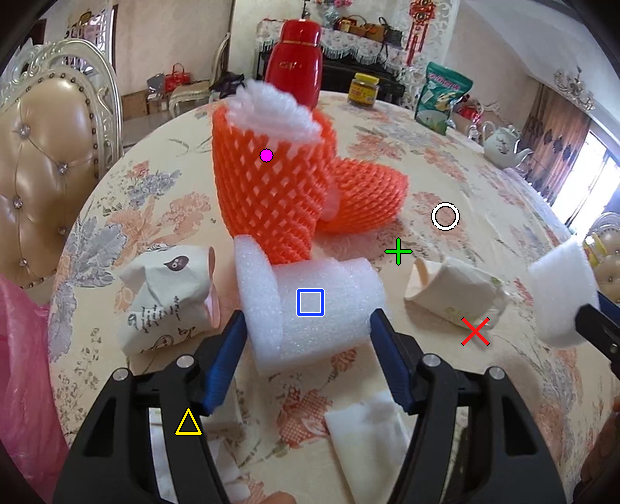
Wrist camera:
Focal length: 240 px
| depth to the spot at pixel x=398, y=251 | 9.0in |
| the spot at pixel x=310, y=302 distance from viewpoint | 4.6in |
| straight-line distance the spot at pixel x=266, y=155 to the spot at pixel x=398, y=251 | 6.8in |
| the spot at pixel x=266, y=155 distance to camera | 4.0in |
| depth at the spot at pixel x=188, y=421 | 1.9in |
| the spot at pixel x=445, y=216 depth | 11.6in |
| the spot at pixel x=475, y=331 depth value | 6.9in |
